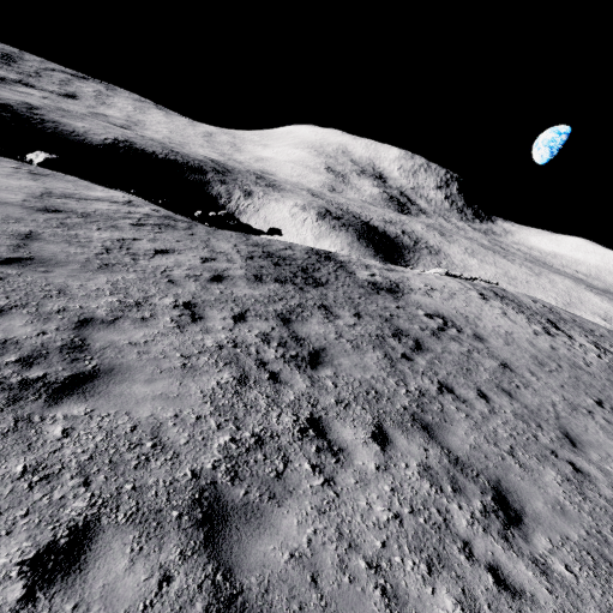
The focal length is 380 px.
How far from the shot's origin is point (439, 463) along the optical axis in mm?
5514

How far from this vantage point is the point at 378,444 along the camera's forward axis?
550 centimetres

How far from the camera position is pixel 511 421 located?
771 cm

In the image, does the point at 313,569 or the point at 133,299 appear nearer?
the point at 313,569

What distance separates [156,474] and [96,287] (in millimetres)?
4999

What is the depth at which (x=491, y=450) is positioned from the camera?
6.37 metres

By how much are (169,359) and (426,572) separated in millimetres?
4498

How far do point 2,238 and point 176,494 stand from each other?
24.9 ft

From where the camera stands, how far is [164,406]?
4.90 m

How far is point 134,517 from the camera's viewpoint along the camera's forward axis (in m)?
3.29

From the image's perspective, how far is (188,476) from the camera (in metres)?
3.91

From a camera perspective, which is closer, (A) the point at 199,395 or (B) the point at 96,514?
(B) the point at 96,514

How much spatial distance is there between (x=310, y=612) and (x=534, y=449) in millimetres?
5839

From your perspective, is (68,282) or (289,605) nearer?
(289,605)

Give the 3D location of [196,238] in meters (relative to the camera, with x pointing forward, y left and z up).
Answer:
(13.82, 3.79, 2.32)

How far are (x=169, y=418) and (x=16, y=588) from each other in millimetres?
2234

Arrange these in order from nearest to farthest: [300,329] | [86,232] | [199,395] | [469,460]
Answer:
[199,395], [469,460], [300,329], [86,232]

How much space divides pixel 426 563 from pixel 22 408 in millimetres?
4501

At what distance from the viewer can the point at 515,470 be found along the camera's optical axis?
5.97 m

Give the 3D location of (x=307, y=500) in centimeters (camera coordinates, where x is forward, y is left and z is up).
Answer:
(411, -2, -215)

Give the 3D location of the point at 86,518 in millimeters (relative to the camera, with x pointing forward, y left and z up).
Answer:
(3151, 1781, -1744)

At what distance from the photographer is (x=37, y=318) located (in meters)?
5.91

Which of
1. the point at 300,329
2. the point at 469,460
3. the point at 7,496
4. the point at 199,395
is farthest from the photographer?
the point at 300,329
